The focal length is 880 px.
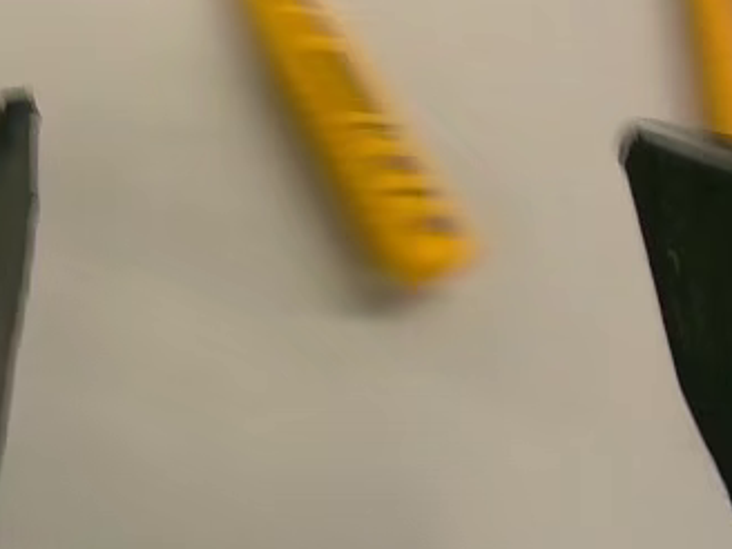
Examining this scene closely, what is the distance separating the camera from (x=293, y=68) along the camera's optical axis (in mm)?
171

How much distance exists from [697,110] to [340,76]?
82 mm

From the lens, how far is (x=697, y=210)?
3.42 inches

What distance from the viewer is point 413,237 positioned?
153mm

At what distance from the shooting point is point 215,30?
180 millimetres

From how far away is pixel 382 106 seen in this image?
177 mm

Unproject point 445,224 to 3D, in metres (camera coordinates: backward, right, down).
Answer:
(-0.158, 0.014, -0.009)

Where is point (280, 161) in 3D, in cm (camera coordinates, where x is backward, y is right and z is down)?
(-16.5, -1.7, -2.2)

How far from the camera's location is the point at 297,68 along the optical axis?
0.171 metres

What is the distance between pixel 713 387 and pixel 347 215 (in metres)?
0.086

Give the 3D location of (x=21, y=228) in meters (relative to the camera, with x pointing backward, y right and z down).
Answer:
(-0.088, -0.036, -0.005)

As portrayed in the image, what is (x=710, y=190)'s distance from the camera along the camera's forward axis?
3.31 inches

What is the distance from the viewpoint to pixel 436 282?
156 millimetres

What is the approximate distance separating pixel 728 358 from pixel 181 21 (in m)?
0.135

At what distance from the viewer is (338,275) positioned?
0.507ft
